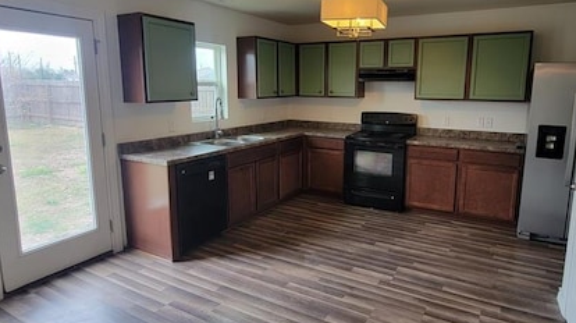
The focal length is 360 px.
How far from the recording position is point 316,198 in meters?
4.94

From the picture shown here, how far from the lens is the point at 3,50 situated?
261 cm

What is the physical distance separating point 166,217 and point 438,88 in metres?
3.34

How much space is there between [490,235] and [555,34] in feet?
7.76

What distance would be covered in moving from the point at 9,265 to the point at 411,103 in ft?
14.3

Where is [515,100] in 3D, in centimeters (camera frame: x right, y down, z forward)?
(258, -68, 384)

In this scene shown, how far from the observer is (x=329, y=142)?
485 centimetres

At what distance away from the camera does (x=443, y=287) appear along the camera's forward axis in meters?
2.75

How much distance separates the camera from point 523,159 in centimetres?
361

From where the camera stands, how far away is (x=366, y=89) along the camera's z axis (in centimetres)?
499

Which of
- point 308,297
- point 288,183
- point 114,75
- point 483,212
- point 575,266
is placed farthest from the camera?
point 288,183

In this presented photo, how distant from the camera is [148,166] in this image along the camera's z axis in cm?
327

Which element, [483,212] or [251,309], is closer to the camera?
[251,309]

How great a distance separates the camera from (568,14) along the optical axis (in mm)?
3610

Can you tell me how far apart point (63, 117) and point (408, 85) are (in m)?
3.79

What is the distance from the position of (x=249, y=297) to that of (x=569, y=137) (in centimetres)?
315

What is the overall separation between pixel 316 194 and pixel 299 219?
94cm

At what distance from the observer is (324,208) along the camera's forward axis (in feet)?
15.0

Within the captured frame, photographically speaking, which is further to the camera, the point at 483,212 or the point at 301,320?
the point at 483,212

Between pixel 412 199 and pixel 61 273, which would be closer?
pixel 61 273

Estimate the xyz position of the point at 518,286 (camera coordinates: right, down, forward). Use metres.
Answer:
(1.78, 0.95, 2.71)

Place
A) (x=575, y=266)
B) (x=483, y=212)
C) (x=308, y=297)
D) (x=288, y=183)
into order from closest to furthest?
(x=575, y=266) → (x=308, y=297) → (x=483, y=212) → (x=288, y=183)

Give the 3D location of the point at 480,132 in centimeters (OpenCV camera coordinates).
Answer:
(242, -36, 432)
